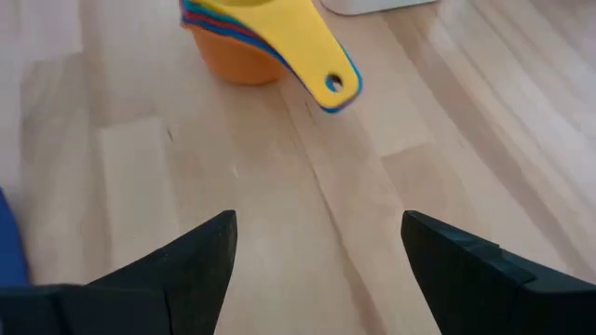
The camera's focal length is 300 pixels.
Work out how far point (x=31, y=69) is from the camera's viewpoint.
[A] 23.8 cm [B] 5.7 cm [C] 14.8 cm [D] 9.2 cm
Answer: A
Work out how far point (x=445, y=16) is from the camera's viewpoint.
[A] 62.4 cm [B] 41.7 cm [C] 27.8 cm [D] 93.6 cm
Answer: C
Work out how far point (x=397, y=111) is from the camera's viewpoint.
[A] 46.2 cm [B] 11.7 cm [C] 23.3 cm
Answer: C
Work out how far point (x=318, y=298) is from the camera's viewpoint.
[A] 12.0 cm [B] 17.7 cm [C] 5.5 cm [D] 8.1 cm
Answer: B
Work out how far point (x=148, y=188) is from the camera's viewpoint.
[A] 11.2 cm [B] 20.1 cm
Answer: B
